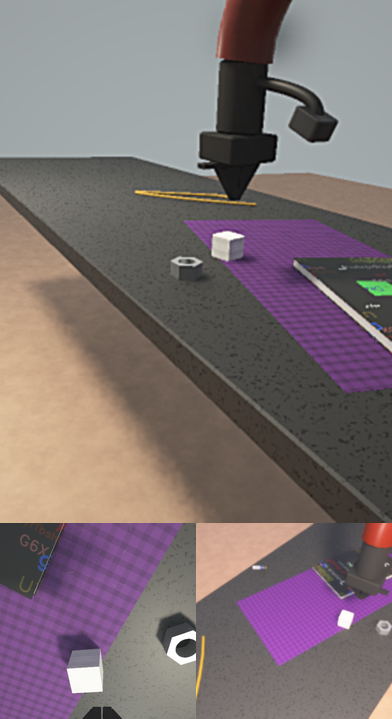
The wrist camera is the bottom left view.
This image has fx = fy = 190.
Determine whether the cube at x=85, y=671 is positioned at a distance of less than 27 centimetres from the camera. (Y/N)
Y.
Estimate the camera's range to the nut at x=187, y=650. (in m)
0.181 metres.
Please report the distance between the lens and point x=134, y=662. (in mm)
199 millimetres.
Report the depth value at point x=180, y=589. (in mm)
165 millimetres.
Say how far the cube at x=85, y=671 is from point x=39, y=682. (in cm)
7.7 centimetres.
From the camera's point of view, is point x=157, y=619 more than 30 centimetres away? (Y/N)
N.
